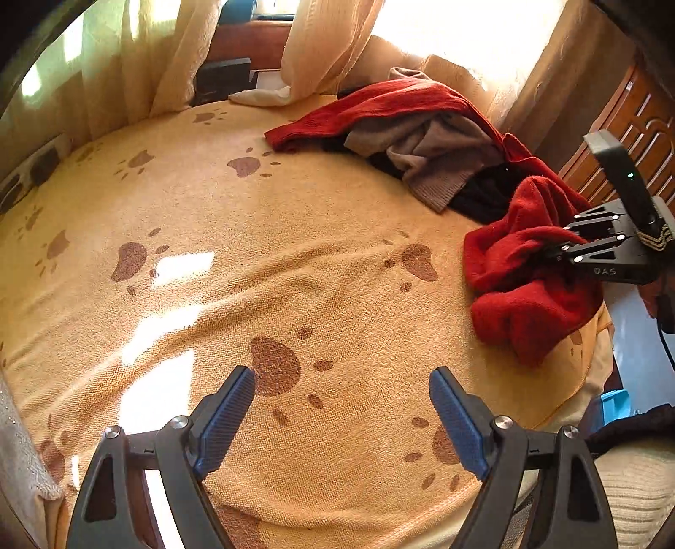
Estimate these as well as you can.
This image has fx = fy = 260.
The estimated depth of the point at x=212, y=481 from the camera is 119 millimeters.
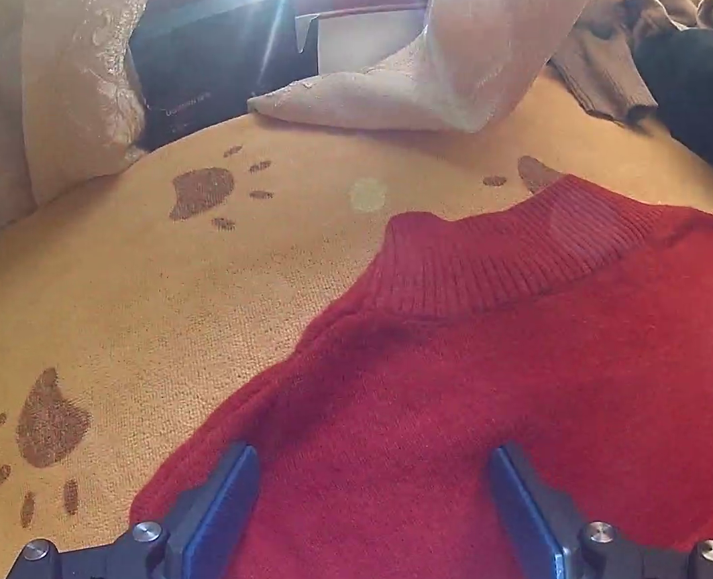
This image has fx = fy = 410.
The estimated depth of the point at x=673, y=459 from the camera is 99 millimeters.
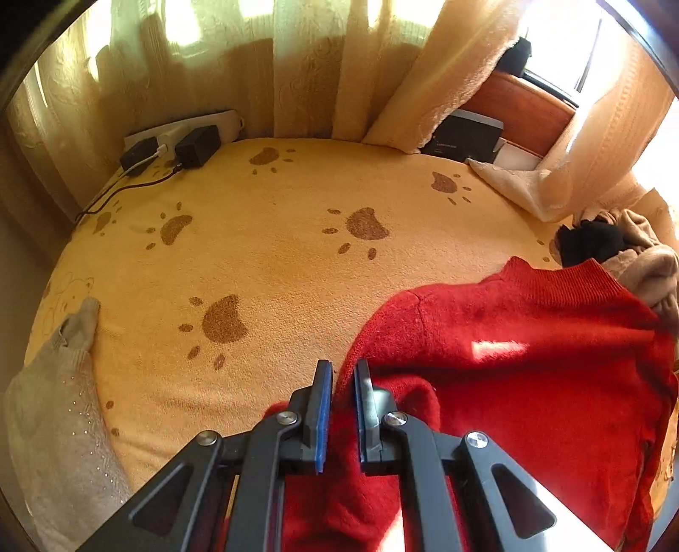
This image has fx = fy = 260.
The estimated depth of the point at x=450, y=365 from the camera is 159 millimeters.
